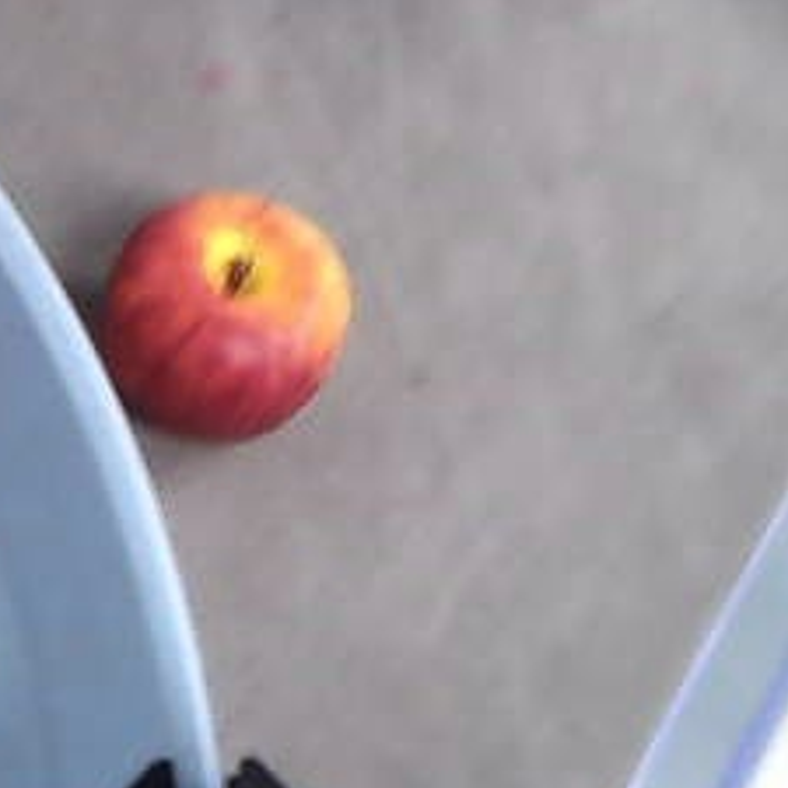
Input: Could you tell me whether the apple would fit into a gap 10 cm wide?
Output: Yep.
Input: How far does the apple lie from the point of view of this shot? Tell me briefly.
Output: Estimated at 46.4 cm.
